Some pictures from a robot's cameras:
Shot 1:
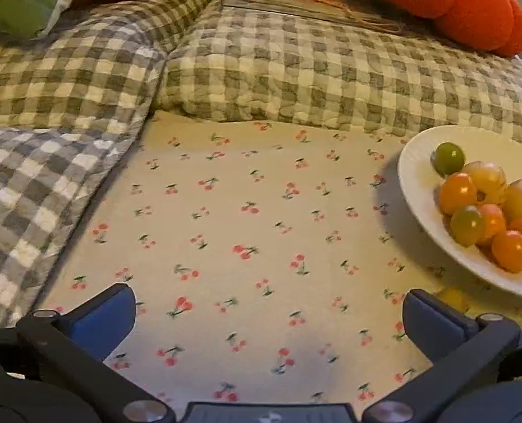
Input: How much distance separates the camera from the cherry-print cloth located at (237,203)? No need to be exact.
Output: approximately 35 cm
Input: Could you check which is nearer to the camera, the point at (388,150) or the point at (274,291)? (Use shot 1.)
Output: the point at (274,291)
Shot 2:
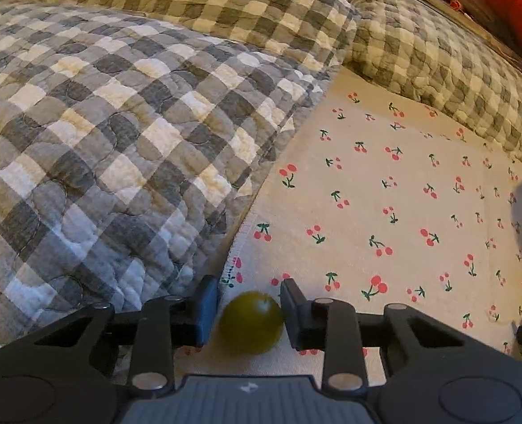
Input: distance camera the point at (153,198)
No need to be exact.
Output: approximately 14 cm
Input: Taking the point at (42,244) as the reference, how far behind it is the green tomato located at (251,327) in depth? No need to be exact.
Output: approximately 4 cm
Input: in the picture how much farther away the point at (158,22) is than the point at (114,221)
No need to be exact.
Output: approximately 7 cm
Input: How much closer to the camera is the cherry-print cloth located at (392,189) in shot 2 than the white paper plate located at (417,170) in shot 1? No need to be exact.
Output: 11 cm
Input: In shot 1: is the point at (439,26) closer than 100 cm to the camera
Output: yes
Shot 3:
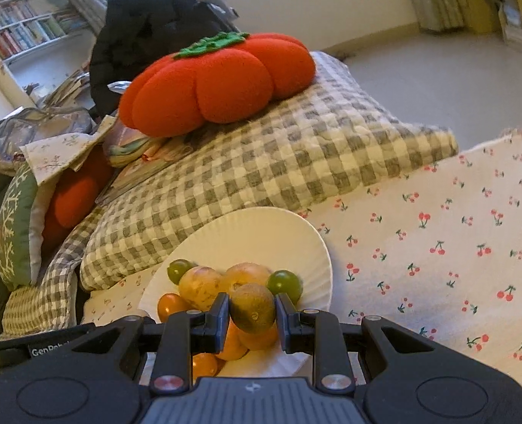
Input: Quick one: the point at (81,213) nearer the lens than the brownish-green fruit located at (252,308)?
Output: no
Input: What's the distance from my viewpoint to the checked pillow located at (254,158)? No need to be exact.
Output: approximately 34 cm
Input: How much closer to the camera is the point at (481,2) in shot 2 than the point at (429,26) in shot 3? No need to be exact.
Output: 108 cm
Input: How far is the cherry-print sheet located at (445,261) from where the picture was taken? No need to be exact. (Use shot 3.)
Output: approximately 20 cm
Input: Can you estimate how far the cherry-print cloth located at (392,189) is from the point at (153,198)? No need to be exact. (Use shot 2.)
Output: approximately 17 cm
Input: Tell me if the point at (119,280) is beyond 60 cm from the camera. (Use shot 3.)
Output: no
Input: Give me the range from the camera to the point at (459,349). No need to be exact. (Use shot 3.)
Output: approximately 15 cm
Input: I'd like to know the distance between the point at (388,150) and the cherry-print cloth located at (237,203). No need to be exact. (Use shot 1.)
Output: approximately 17 cm
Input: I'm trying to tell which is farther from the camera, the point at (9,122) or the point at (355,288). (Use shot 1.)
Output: the point at (9,122)
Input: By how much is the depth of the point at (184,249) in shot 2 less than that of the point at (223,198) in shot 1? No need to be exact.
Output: 20 cm
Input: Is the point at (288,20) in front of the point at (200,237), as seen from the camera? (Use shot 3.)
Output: no
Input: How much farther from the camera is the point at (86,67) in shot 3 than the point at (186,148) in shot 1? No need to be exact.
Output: 125 cm
